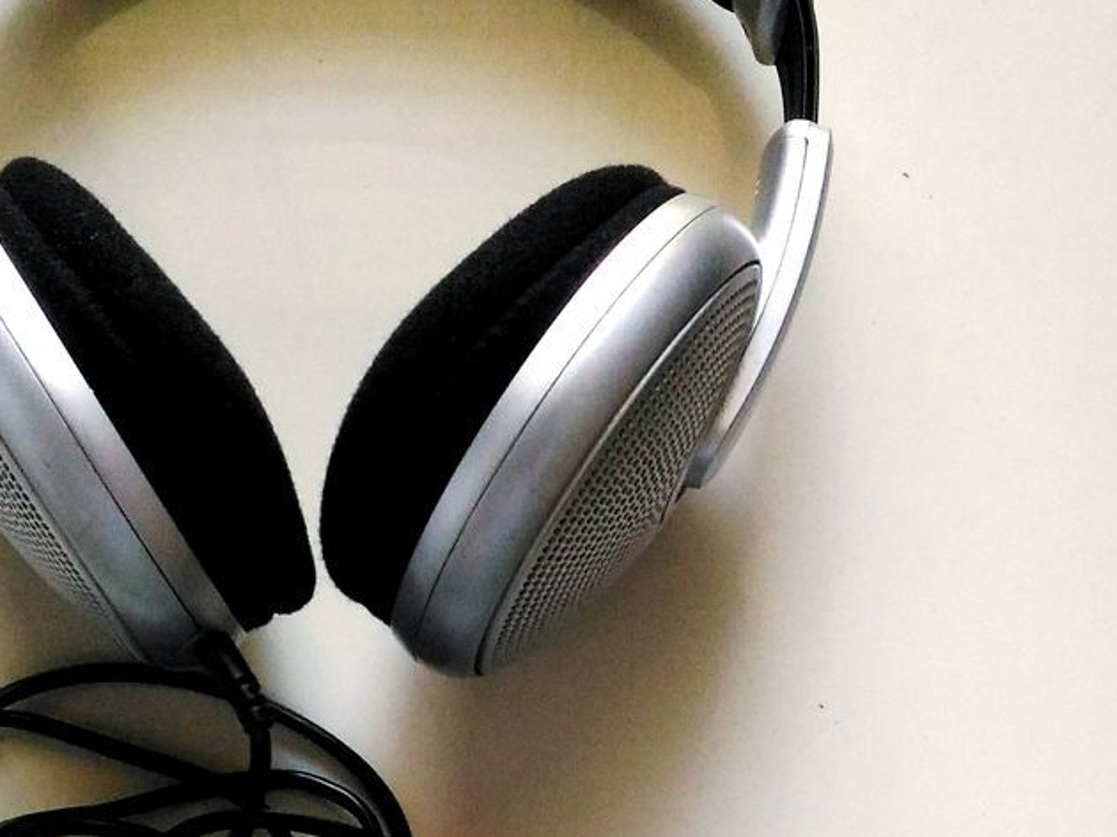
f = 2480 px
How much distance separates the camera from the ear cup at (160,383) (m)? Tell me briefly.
Its depth is about 0.460 meters.
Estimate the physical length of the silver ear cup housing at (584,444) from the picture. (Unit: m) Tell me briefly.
0.098 meters.
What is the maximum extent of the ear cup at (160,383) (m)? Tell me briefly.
My estimate is 0.098 meters.
